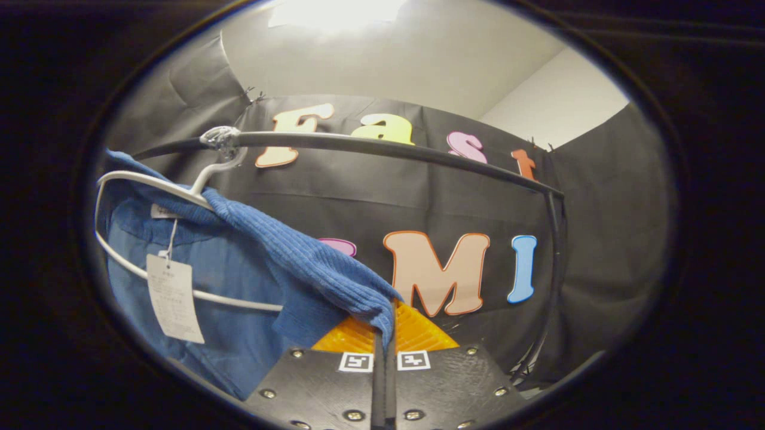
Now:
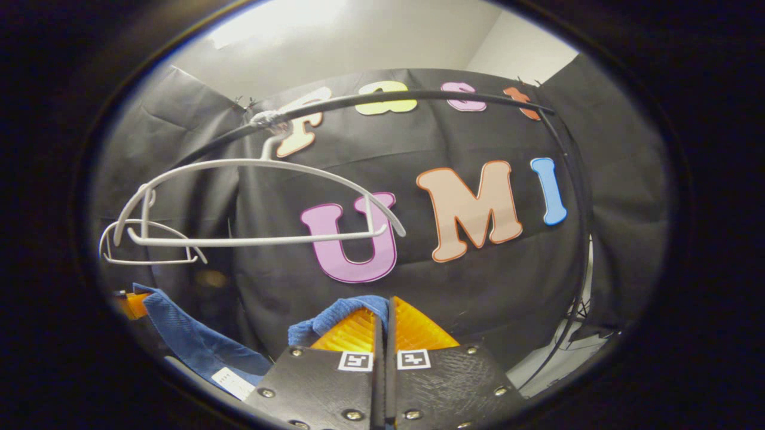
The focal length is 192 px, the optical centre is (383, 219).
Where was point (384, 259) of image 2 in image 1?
hidden
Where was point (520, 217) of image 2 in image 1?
[484, 293]
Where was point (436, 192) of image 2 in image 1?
[401, 256]
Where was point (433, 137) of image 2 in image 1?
[418, 192]
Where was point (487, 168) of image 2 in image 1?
[465, 239]
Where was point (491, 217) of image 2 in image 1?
[453, 290]
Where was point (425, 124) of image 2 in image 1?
[416, 175]
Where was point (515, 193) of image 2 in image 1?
[486, 269]
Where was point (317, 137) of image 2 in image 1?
[299, 158]
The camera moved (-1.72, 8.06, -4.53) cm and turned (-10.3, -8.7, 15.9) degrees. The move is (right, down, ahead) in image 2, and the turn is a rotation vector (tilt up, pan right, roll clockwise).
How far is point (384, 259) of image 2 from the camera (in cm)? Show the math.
Match in image 1: hidden, so can't triangulate
Depth ≈ 53.4 cm
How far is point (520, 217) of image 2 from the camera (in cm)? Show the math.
Match in image 1: (484, 293)
Lens distortion: too large to triangulate
Depth ≈ 52.6 cm
